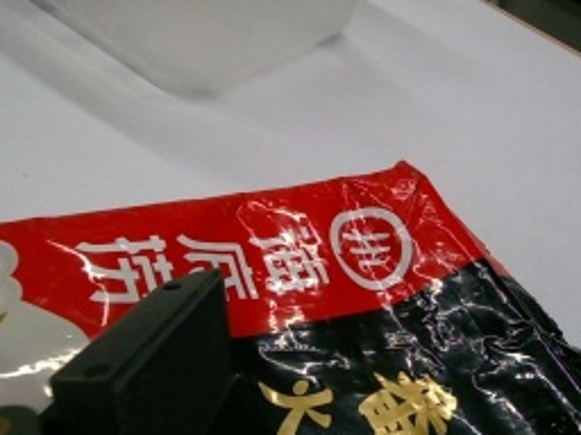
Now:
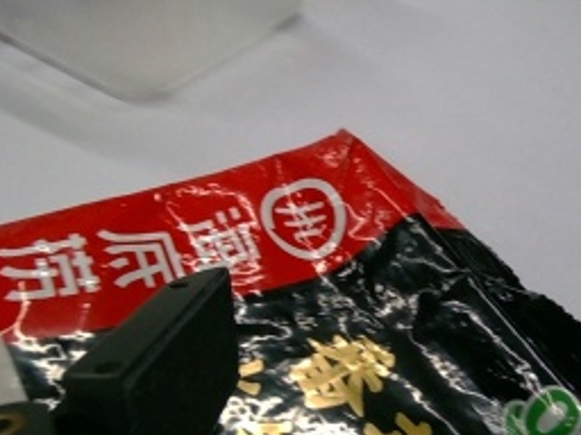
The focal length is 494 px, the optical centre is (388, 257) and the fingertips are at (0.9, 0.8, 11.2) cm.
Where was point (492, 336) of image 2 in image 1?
[556, 392]
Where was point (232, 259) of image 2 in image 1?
[302, 281]
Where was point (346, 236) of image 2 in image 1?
[410, 271]
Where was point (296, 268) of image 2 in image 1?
[361, 298]
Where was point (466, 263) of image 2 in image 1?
[528, 315]
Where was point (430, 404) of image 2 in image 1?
out of view
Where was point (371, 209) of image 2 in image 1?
[439, 248]
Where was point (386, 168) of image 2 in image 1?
[448, 209]
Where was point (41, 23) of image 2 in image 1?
[96, 0]
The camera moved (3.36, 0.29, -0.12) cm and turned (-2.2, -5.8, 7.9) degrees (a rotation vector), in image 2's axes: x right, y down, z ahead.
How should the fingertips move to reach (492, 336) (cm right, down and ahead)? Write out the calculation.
In image 1: (556, 392)
Lens distortion: small
Without the rotation = (556, 392) rotated by (2.2, 5.8, -7.9) degrees = (629, 349)
Shift in x = 629 - 492 = 137 px
Pixels from centre = 629 - 388 = 241 px
Depth = (focal length · move right - pixels from centre · move ahead) / shift = (494 · 3.36 - 241 · (-0.12)) / 137 = (1659.84 - (-28.92)) / 137 = 1688.76 / 137 = 12.3 cm
Right of the camera = (x - centre x) · depth / focal length = (492 - 388) · 12.3 / 494 = 2.6 cm
Down from the camera = (y - centre y) · depth / focal length = (336 - 257) · 12.3 / 494 = 2.0 cm
Offset = (right, down, depth) - fingertips = (2.6, 2.0, 12.3) - (0.9, 0.8, 11.2) = (1.7, 1.2, 1.1) cm
Would closing now pinch that exact spot? maybe
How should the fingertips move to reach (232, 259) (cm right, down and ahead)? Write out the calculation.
In image 1: (302, 281)
Lens distortion: small
Without the rotation = (302, 281) rotated by (2.2, 5.8, -7.9) degrees = (355, 270)
Shift in x = 355 - 232 = 123 px
Pixels from centre = 355 - 388 = -33 px
Depth = (focal length · move right - pixels from centre · move ahead) / shift = (494 · 3.36 - (-33) · (-0.12)) / 123 = (1659.84 - 3.96) / 123 = 1655.88 / 123 = 13.5 cm
Right of the camera = (x - centre x) · depth / focal length = (232 - 388) · 13.5 / 494 = -4.3 cm
Down from the camera = (y - centre y) · depth / focal length = (259 - 257) · 13.5 / 494 = 0.1 cm
Offset = (right, down, depth) - fingertips = (-4.3, 0.1, 13.5) - (0.9, 0.8, 11.2) = (-5.2, -0.7, 2.3) cm
Would closing now pinch that exact spot? no
